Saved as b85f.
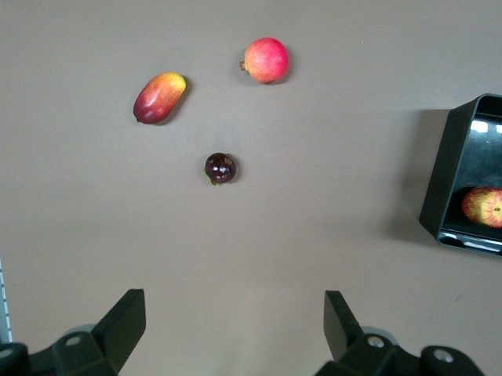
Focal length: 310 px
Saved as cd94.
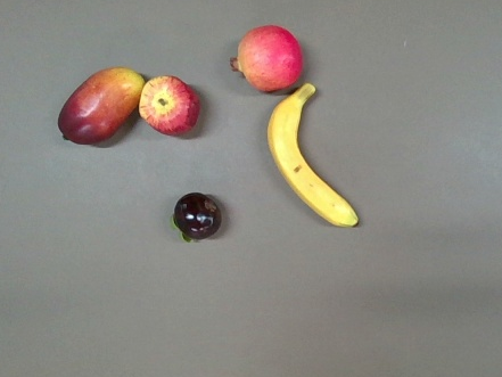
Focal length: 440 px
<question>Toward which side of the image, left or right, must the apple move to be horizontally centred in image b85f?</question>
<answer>Left</answer>
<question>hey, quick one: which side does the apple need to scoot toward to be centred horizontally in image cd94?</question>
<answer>Right</answer>
